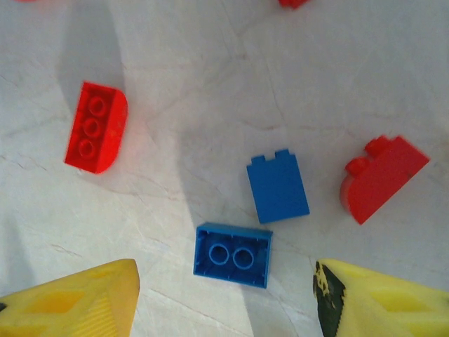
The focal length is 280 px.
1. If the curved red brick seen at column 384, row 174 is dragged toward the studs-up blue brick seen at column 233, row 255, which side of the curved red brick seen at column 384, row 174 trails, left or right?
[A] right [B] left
A
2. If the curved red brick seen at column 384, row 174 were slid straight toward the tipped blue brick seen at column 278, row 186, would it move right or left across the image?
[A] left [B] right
A
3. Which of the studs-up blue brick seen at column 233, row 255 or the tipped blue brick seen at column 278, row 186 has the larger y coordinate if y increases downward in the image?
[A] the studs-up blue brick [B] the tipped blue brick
A
